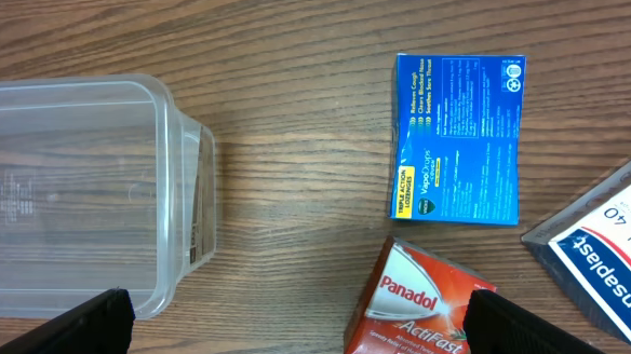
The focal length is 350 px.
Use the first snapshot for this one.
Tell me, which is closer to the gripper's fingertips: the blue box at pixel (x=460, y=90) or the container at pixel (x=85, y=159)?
The blue box.
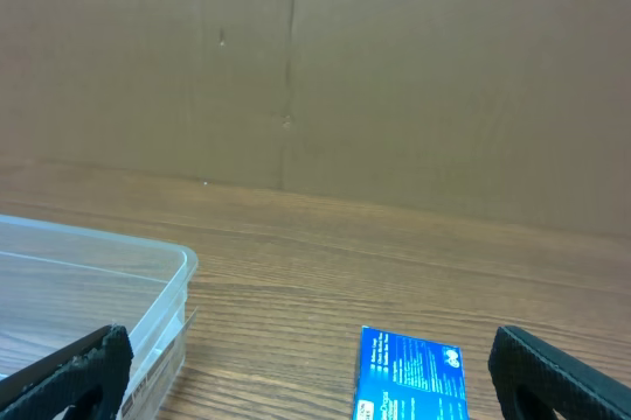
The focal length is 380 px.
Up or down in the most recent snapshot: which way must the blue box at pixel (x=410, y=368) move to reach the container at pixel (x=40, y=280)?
Up.
